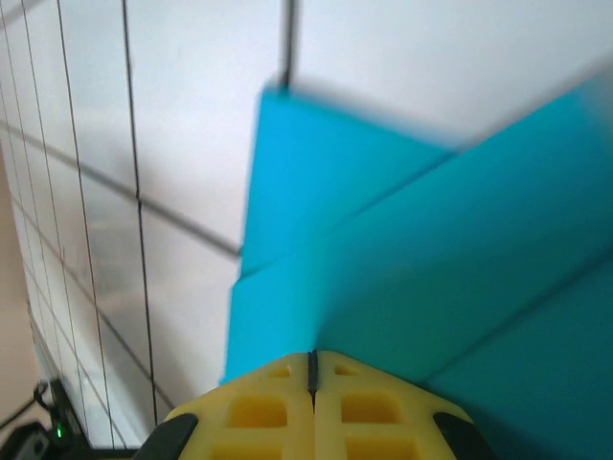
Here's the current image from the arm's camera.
Less than 0.16 m from the camera: is that where the spot at 383,245 is? Reply YES or NO.
=> YES.
Camera distance of the spot at 94,326? Use a full sentence.
=> Relative to the camera, the spot at 94,326 sits at a depth of 0.288 m.
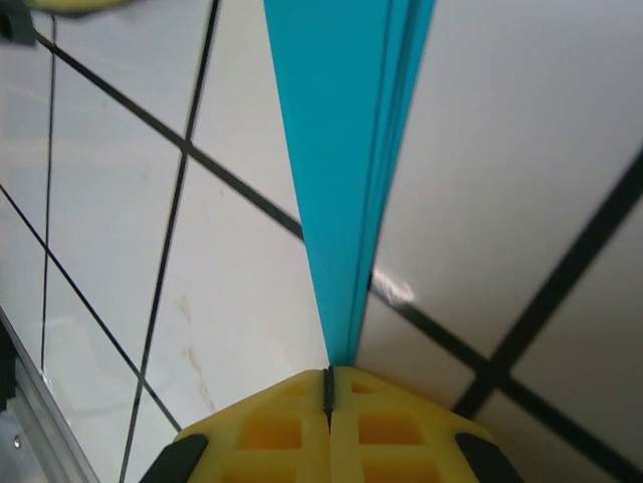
Less than 0.13 m from the camera: is that where the spot at 79,438 is? Reply YES or NO.
=> NO.
Camera distance of the spot at 135,185? Use a full sentence.
=> Relative to the camera, the spot at 135,185 sits at a depth of 0.141 m.
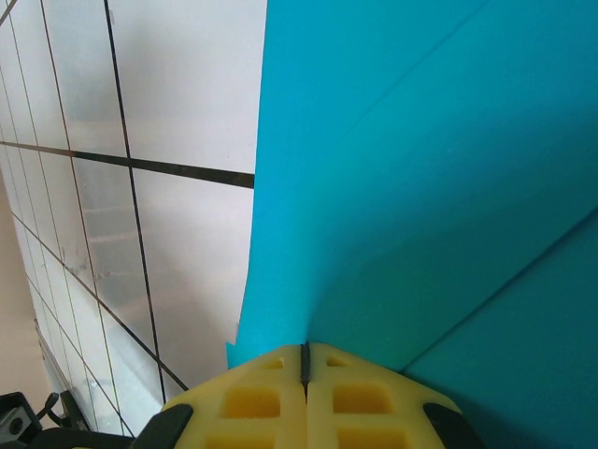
Less than 0.2 m from the camera: is that where the spot at 327,170 is? Reply YES or NO.
=> YES.
Camera distance of the spot at 104,194? Use a full sentence.
=> Relative to the camera, the spot at 104,194 sits at a depth of 0.195 m.
